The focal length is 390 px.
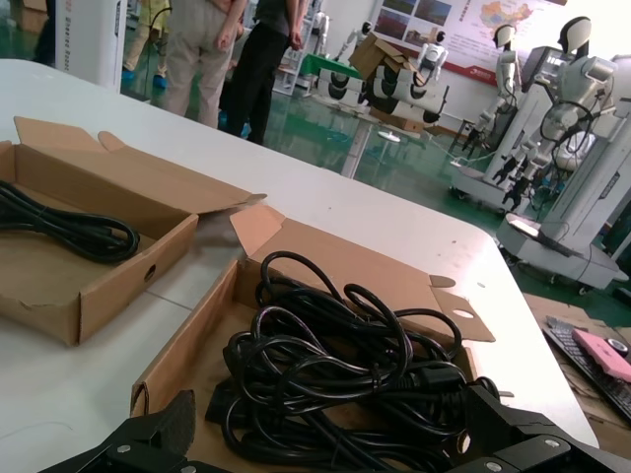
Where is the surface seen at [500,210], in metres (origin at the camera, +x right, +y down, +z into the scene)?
(1.544, -0.238, 3.243)

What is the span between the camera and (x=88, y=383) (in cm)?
28.6

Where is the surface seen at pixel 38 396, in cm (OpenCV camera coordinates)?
(-19.5, 11.1, 26.7)

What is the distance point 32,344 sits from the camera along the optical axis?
29.8 centimetres

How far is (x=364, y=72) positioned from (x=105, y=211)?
149.7 cm

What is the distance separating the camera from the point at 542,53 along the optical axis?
13.258 feet

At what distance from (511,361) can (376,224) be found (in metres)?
0.321

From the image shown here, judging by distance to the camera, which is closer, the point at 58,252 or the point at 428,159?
the point at 58,252

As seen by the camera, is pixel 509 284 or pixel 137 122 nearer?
pixel 509 284

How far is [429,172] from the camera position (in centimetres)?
383.6

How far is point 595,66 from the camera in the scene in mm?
1968

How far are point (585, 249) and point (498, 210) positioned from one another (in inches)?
45.16

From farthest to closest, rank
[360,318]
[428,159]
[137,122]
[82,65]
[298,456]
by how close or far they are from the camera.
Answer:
[428,159], [82,65], [137,122], [360,318], [298,456]

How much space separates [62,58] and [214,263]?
87.22 inches

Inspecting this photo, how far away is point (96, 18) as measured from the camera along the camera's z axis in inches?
74.69

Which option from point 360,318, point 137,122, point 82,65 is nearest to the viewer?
point 360,318

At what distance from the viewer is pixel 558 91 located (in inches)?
84.69

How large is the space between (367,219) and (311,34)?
4.540 metres

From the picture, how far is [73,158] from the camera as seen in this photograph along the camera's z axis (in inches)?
18.67

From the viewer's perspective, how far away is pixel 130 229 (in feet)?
1.356

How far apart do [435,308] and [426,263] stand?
189 mm

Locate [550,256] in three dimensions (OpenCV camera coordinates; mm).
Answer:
(1313, 102, 2156)

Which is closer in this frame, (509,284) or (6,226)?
(6,226)
